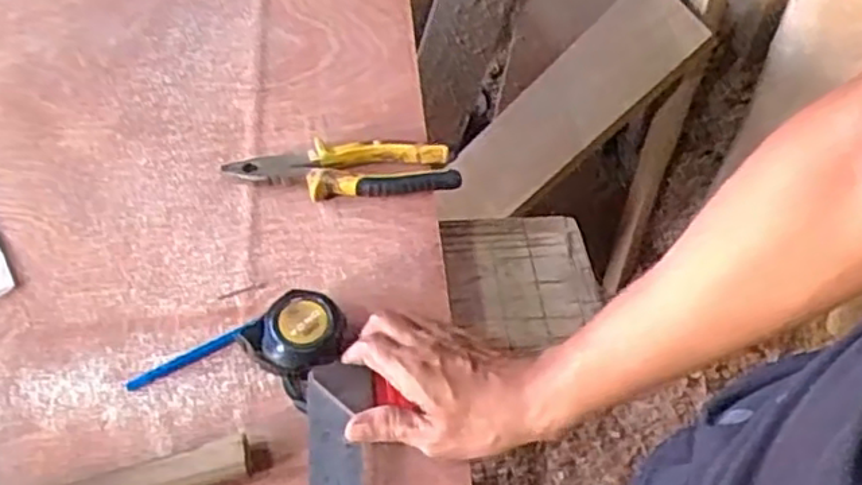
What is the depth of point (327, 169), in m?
0.674
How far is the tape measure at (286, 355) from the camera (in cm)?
57.5
